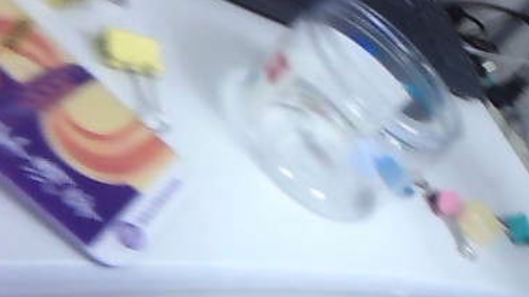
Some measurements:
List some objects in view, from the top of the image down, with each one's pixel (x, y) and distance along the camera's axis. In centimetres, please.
yellow binder clip: [136, 54], 27.5 cm
pink push pin: [447, 202], 41.7 cm

